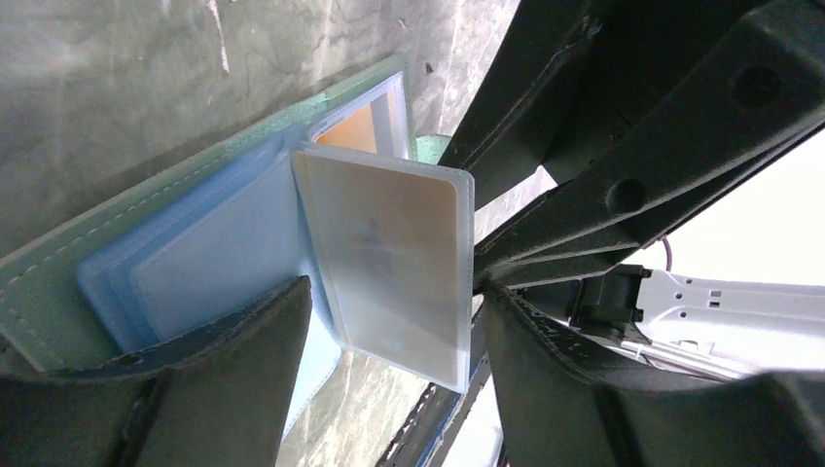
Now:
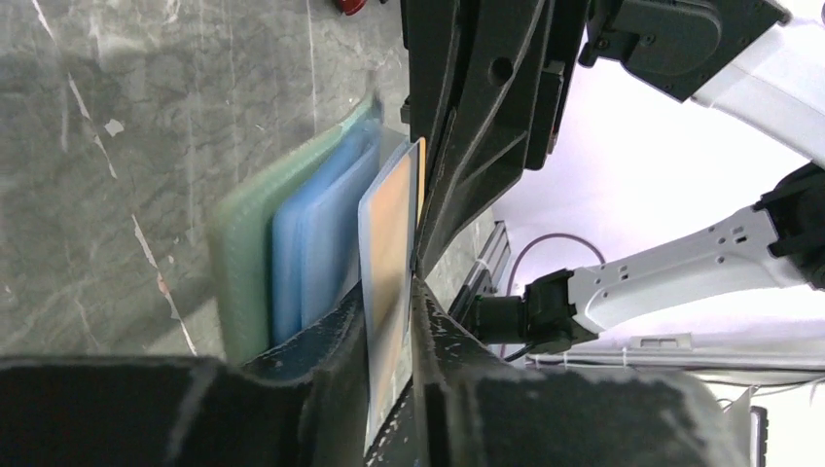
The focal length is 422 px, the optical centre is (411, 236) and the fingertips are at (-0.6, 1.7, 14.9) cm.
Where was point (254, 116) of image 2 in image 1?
[401, 5]
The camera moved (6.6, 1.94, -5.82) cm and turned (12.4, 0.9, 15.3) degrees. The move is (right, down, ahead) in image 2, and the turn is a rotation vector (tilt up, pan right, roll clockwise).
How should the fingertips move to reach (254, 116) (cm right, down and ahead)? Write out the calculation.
In image 1: (401, 5)
Lens distortion: small
With the camera's turn undone = (401, 5) rotated by (-12.4, -0.9, -15.3) degrees = (351, 122)
Parallax in x = 351 - 254 = 97 px
Pixels from centre = 351 - 411 = -60 px
Depth = (focal length · move right - pixels from centre · move ahead) / parallax = (422 · 6.6 - (-60) · (-5.82)) / 97 = (2785.2 - 349.2) / 97 = 2436 / 97 = 25.1 cm
Right of the camera = (x - centre x) · depth / focal length = (254 - 411) · 25.1 / 422 = -9.3 cm
Down from the camera = (y - centre y) · depth / focal length = (116 - 236) · 25.1 / 422 = -7.1 cm
Offset = (right, down, depth) - fingertips = (-9.3, -7.1, 25.1) - (-0.6, 1.7, 14.9) = (-8.7, -8.8, 10.2) cm
Between the fingers? no
